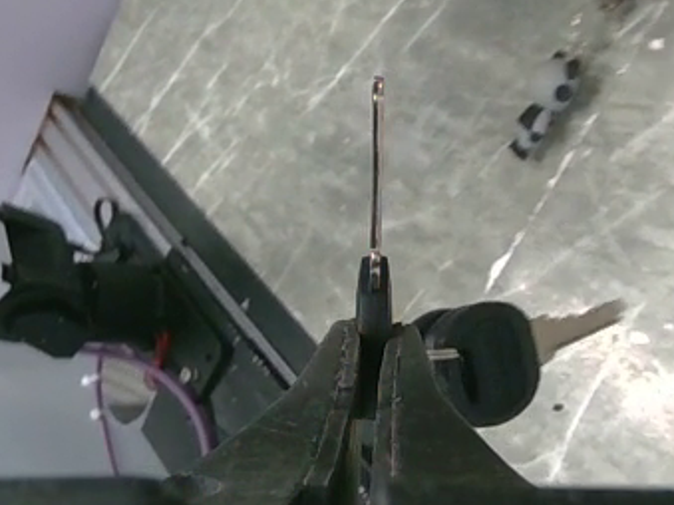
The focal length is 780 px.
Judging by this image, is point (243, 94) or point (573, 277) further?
point (243, 94)

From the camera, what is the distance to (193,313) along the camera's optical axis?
593 mm

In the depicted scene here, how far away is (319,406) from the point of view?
0.102 meters

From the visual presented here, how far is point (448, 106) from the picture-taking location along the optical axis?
0.455 meters

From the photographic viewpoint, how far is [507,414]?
174mm

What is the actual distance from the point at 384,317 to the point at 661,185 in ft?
0.869

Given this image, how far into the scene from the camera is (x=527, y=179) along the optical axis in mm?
411

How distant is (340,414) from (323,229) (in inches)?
16.60

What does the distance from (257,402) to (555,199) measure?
255 mm

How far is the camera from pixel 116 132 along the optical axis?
0.729 metres

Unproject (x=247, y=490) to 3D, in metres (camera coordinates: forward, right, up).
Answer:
(0.075, -0.008, -0.023)

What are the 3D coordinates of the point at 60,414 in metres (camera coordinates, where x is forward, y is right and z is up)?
(0.725, -0.247, -0.145)

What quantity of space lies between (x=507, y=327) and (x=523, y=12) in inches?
12.06

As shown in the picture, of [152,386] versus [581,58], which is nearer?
[581,58]

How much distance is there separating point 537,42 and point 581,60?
31 mm

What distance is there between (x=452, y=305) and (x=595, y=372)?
0.308ft

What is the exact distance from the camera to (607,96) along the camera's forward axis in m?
0.383

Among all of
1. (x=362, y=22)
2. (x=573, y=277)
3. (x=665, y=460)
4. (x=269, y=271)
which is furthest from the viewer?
(x=269, y=271)

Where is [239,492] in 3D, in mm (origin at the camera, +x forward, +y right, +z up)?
(74, -9, -22)

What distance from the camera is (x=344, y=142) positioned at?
514 mm

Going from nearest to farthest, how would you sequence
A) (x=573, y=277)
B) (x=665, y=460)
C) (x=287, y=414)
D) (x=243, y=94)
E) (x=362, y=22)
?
(x=287, y=414), (x=665, y=460), (x=573, y=277), (x=362, y=22), (x=243, y=94)

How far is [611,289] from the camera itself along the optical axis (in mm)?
370

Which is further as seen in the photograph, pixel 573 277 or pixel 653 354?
pixel 573 277
